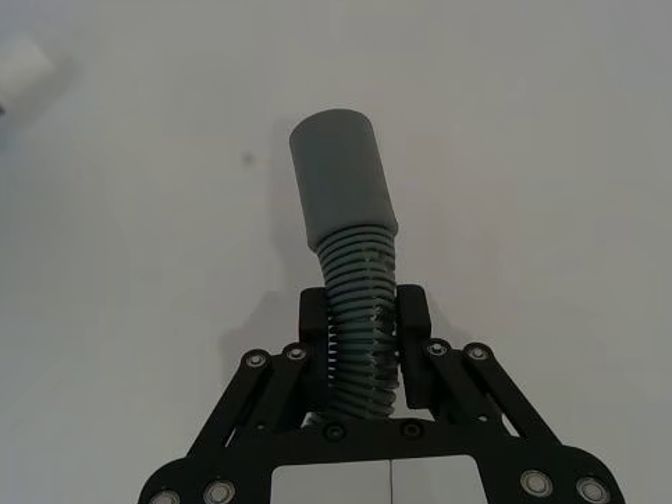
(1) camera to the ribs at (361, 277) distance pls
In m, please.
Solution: 0.163 meters
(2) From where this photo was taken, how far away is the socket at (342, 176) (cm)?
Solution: 17.0 centimeters
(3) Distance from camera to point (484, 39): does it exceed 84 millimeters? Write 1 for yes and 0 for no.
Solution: 1
